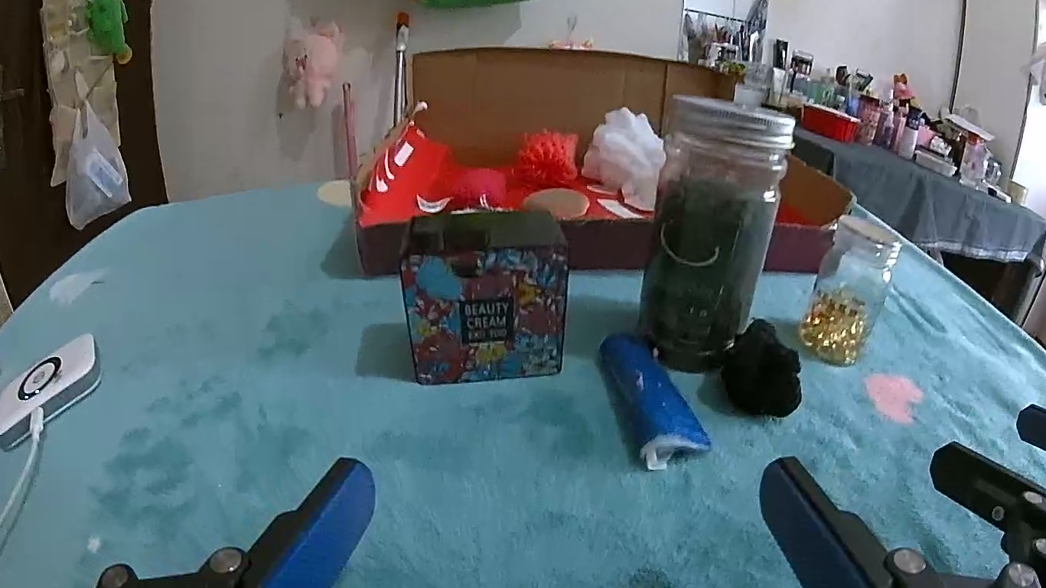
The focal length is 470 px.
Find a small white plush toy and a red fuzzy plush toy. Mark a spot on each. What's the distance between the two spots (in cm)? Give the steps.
Small white plush toy: at (626, 157), depth ~ 43.1 cm
Red fuzzy plush toy: at (545, 160), depth ~ 41.7 cm
Offset in the image plane ~ 7.8 cm
Depth offset = 43.1 - 41.7 = 1.4 cm
Distance = sqrt(offset in the image plane**2 + depth offset**2) = sqrt(7.8**2 + 1.4**2) = 7.9 cm
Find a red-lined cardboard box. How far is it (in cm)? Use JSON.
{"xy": [486, 98], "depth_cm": 45.8}
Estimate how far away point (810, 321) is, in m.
0.249
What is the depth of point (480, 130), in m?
0.477
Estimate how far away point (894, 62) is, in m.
1.250
